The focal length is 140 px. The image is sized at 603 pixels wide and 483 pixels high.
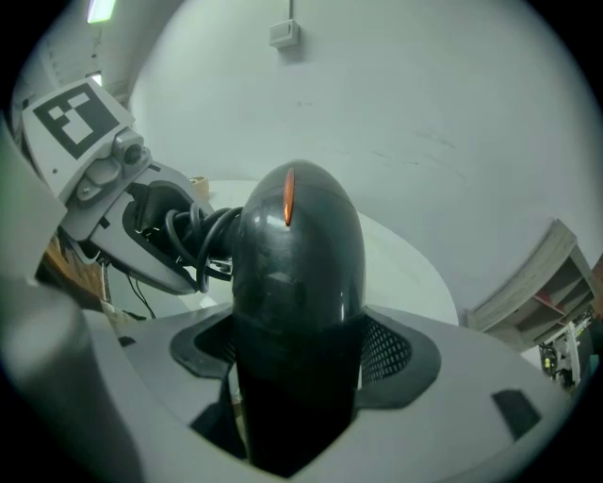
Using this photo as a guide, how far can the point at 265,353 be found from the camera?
0.071 metres

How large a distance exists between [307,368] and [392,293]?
240 millimetres

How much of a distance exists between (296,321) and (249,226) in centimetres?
6.1

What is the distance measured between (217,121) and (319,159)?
1.949 ft

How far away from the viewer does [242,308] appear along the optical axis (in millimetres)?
79

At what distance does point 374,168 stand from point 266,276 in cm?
48.4

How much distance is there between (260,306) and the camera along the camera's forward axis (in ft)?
0.242

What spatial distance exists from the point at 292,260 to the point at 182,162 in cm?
145.0

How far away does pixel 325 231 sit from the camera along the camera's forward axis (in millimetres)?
79

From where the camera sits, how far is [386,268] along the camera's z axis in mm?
279

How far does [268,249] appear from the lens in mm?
77

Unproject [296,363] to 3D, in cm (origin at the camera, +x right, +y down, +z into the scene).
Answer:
(-0.4, 7.4, 6.9)

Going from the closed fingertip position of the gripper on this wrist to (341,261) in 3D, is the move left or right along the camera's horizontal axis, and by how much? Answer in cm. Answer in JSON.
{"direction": "right", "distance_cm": 2.9}

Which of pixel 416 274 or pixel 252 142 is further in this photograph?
pixel 252 142

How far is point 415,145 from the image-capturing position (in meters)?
0.305

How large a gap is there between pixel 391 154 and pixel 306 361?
1.680 feet

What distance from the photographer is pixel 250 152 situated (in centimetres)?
57.8

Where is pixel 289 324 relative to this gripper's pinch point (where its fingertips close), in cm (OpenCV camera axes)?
(0.0, -0.7, -3.6)

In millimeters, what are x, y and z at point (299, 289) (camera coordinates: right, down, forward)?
(-2, 26, 72)

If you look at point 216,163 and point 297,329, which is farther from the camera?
point 216,163

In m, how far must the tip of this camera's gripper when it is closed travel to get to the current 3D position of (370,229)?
0.340

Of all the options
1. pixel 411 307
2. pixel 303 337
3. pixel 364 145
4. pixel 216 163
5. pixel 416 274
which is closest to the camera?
pixel 303 337

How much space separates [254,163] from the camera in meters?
0.605

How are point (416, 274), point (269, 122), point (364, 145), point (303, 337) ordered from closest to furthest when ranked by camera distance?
1. point (303, 337)
2. point (416, 274)
3. point (364, 145)
4. point (269, 122)

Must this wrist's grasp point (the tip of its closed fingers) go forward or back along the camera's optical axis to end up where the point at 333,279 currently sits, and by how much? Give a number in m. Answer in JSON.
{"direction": "back", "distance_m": 0.031}

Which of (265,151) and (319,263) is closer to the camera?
(319,263)

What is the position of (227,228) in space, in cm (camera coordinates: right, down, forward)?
(-6.6, -0.9, 11.7)
